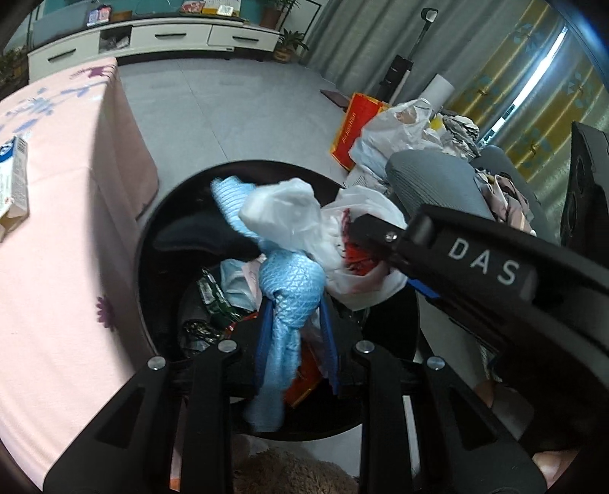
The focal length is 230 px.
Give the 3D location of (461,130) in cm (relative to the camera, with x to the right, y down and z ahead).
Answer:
(77.8, -53.7, 79.2)

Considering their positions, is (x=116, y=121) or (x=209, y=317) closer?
(x=209, y=317)

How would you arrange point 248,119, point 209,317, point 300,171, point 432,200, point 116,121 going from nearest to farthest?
point 300,171
point 209,317
point 116,121
point 432,200
point 248,119

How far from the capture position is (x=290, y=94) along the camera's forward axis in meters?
1.361

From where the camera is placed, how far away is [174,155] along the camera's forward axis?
715 mm

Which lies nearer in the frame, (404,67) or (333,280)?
(333,280)

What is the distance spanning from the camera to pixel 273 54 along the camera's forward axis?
1.652 meters

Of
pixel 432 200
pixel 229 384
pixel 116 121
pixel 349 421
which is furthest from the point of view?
pixel 432 200

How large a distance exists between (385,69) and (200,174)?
207.3 centimetres

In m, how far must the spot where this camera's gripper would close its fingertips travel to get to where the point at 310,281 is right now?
0.023

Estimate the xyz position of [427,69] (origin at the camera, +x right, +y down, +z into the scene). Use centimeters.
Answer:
(97.3, -129.9, 115.7)

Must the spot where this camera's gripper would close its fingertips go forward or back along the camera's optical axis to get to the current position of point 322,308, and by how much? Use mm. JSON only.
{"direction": "back", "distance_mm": 20}

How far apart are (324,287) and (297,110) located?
140.0 centimetres

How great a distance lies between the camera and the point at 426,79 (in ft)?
3.943

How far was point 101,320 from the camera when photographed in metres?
0.094

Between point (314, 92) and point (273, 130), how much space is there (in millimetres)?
890

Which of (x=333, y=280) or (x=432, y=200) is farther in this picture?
(x=432, y=200)

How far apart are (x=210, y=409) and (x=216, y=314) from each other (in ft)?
0.715

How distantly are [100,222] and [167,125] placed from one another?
35.33 inches

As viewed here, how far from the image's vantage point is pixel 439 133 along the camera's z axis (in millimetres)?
841

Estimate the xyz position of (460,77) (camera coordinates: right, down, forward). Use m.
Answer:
(1.147, -1.166, 0.993)

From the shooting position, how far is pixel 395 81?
121.2 cm

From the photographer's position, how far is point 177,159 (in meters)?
0.710

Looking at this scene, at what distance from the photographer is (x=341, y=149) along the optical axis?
1.028 m

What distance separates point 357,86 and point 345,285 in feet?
7.327

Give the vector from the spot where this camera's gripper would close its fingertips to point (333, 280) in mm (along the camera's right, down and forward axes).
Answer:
(21, -15, -4)

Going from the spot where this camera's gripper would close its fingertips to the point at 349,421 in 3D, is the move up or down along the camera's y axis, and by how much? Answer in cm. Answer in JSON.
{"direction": "down", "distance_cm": 7.8}
